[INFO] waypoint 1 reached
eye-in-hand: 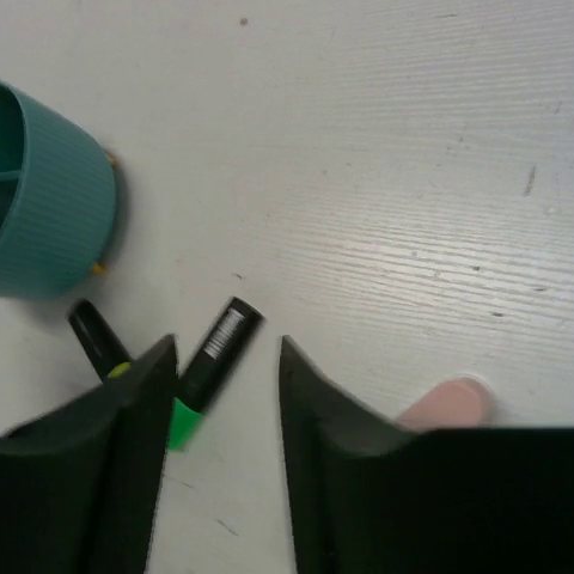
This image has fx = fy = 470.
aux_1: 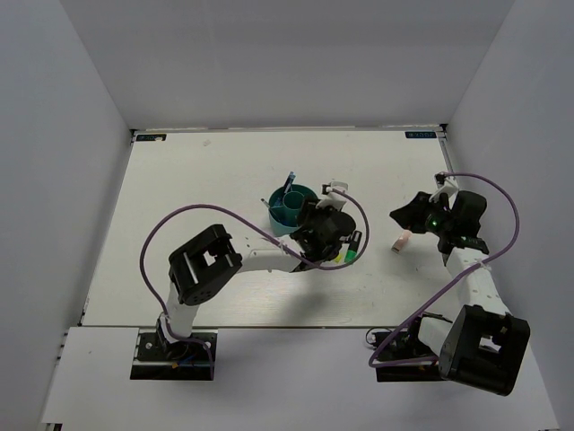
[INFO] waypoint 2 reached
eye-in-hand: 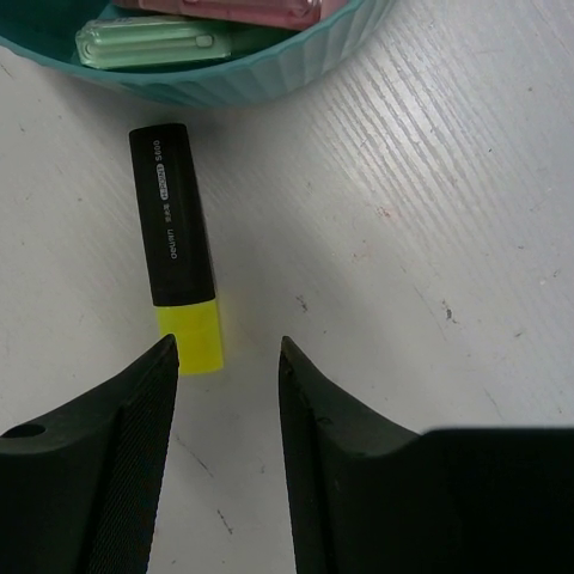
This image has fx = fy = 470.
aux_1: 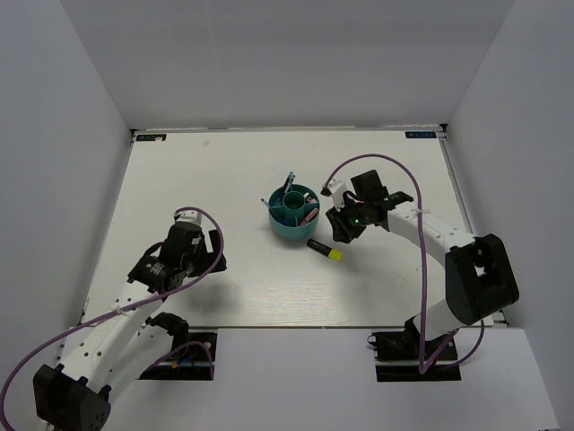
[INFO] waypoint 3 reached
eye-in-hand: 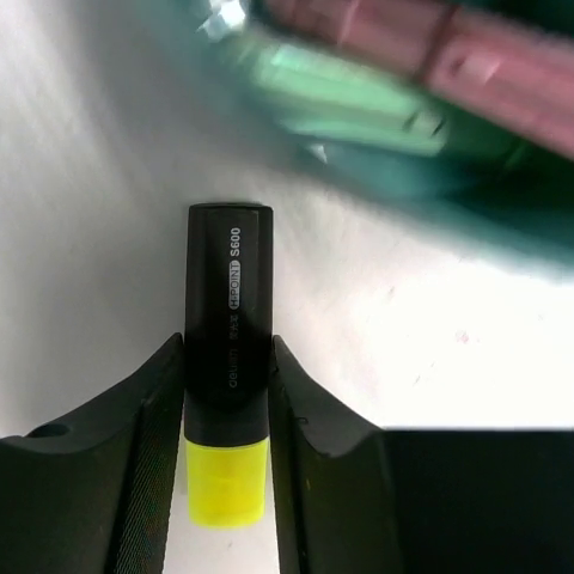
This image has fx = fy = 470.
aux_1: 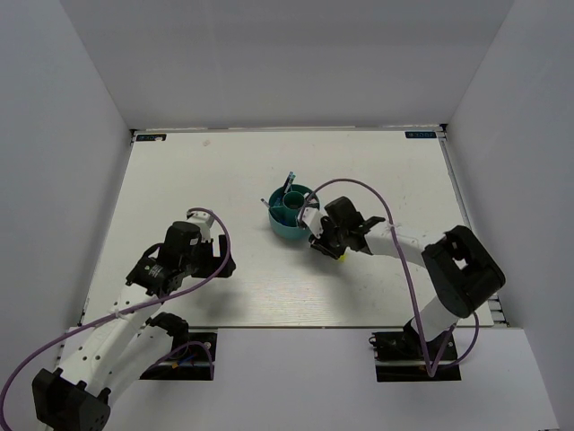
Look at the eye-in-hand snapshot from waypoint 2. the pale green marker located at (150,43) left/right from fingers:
left: 2.2 cm
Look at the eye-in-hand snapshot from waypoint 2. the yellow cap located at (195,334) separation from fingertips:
5.5 cm
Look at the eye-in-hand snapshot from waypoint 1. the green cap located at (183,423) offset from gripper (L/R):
left: 3.4 cm
